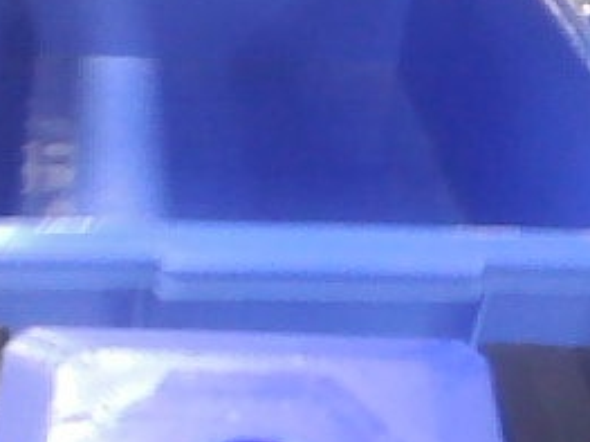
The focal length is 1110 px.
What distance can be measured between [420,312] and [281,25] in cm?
43.5

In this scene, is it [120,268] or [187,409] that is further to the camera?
[120,268]

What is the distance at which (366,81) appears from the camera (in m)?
0.822

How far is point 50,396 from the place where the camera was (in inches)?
3.74

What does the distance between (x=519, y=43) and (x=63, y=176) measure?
0.289 meters

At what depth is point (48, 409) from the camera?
0.094 meters

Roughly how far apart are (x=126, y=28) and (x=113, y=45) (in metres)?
0.018

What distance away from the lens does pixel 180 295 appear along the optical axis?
37.7cm

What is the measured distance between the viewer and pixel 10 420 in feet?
0.307

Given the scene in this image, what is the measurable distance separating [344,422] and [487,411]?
0.014 metres

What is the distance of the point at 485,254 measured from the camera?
404 millimetres

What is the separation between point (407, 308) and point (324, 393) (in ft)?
1.009

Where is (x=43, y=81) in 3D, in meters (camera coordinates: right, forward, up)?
(-0.180, 0.776, 0.099)

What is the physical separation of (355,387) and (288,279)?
0.287m

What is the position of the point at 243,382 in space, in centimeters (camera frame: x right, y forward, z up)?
(-0.5, 9.6, -1.4)

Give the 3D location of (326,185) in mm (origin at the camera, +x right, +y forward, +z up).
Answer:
(20, 717, 23)

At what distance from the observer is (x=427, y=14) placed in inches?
29.79

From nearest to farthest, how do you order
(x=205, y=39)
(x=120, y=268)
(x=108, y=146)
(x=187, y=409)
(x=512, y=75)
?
(x=187, y=409)
(x=120, y=268)
(x=512, y=75)
(x=108, y=146)
(x=205, y=39)

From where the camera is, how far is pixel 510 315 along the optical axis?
41.6 cm

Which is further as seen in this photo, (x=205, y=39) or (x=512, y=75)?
(x=205, y=39)

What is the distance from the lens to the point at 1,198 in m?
0.619

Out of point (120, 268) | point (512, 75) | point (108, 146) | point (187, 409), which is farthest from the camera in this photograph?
point (108, 146)
